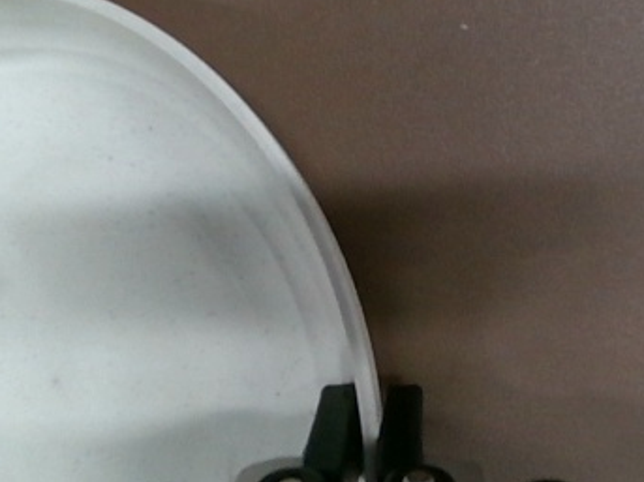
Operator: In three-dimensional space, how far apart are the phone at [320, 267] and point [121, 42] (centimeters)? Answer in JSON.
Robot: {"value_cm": null}
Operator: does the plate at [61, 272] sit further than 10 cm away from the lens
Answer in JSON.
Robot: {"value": true}
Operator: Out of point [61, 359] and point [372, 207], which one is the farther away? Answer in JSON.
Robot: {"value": "point [61, 359]"}
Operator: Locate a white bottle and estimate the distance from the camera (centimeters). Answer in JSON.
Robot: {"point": null, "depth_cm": null}
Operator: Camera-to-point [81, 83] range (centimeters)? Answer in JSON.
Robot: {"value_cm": 17.8}
